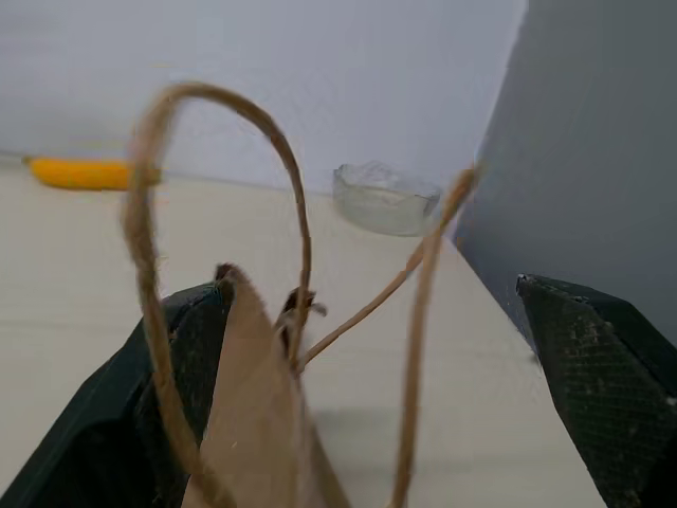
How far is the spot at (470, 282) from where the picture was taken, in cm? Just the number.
52.6
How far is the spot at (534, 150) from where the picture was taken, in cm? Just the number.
58.5
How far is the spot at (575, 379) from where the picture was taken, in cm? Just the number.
7.8
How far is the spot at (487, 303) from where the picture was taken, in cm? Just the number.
48.1
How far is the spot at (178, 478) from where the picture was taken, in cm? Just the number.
6.8
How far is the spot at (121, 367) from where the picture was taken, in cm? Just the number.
6.4
